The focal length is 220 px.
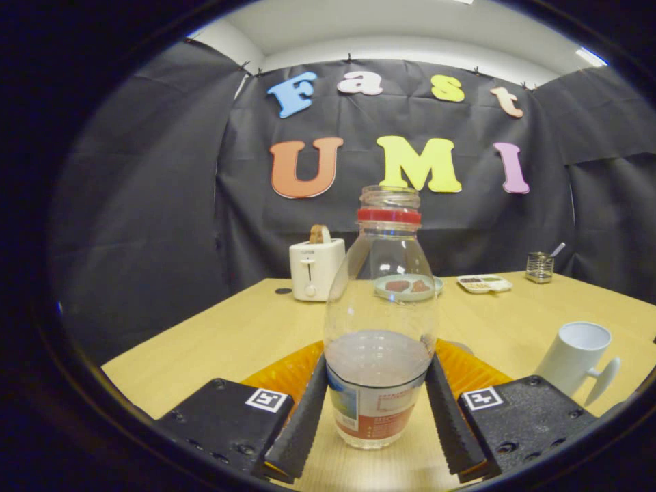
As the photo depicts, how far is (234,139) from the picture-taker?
904 millimetres

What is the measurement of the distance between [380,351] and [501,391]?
60 millimetres

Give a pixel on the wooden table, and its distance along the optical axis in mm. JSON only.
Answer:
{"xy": [232, 328], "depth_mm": 421}

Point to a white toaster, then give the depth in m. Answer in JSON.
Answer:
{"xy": [315, 268], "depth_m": 0.555}

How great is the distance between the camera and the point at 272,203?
0.906 meters

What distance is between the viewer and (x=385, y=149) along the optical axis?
32.81 inches

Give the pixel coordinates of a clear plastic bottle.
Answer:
(379, 301)

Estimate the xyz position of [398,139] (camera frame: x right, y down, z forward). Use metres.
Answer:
(0.275, -0.531, 0.823)

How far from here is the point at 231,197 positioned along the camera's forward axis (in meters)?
0.913

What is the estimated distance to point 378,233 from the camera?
0.325ft

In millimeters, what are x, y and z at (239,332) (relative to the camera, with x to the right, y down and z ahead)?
(-190, 195, 402)

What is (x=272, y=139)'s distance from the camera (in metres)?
0.919

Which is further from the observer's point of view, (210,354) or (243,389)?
(210,354)

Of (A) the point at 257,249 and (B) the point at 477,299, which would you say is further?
(A) the point at 257,249

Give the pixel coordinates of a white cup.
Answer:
(577, 355)

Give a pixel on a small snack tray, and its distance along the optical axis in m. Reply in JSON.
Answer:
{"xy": [485, 282], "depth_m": 0.540}

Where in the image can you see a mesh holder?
[538, 266]

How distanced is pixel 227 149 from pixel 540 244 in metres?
1.586

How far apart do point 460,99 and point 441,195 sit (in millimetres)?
685

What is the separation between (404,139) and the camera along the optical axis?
819 millimetres

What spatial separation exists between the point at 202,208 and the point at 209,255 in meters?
0.231

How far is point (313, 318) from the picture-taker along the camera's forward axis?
0.458 meters

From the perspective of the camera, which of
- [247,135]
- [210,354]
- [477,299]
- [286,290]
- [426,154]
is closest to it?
[210,354]
